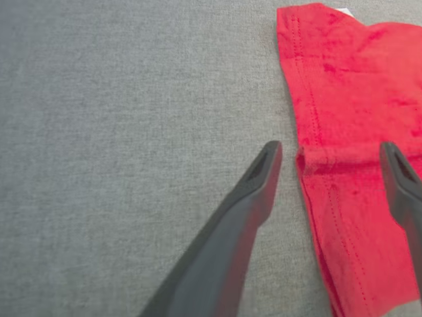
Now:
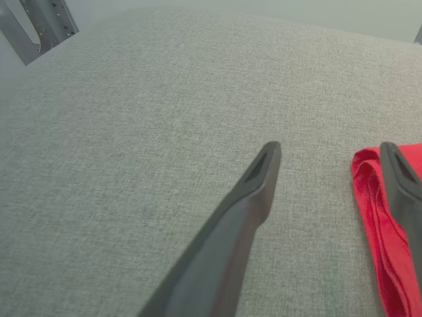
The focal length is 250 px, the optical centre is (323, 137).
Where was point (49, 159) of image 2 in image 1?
out of view
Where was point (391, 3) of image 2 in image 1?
out of view
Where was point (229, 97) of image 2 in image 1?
[130, 190]
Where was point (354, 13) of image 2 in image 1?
out of view
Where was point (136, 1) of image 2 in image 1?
out of view
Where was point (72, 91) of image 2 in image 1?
out of view
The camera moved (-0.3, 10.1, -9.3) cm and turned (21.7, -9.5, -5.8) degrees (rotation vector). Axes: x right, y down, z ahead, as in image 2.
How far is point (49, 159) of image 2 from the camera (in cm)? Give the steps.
Match in image 1: out of view, so can't triangulate
Depth by eye ≈ 15.2 cm
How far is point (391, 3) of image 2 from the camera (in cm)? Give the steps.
Match in image 1: out of view, so can't triangulate
Depth by eye ≈ 61.8 cm
